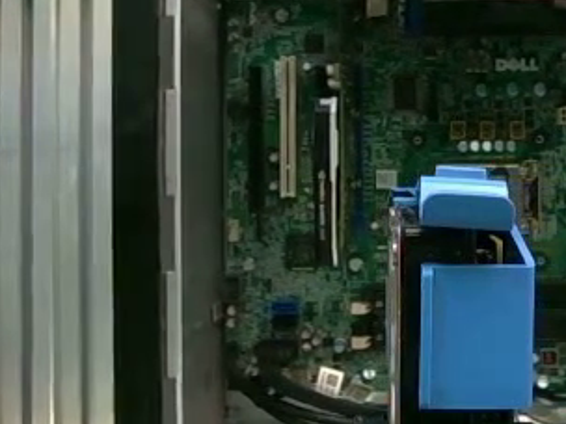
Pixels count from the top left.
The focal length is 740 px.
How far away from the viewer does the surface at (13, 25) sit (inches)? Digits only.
19.9
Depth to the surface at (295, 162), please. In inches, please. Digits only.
17.6
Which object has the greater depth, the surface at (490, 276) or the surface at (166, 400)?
surface at (166, 400)
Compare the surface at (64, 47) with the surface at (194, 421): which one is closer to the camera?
surface at (194, 421)
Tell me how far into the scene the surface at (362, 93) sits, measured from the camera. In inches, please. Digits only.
17.6
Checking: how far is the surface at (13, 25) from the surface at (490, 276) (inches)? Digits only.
18.2
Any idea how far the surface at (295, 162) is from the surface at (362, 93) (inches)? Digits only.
2.3
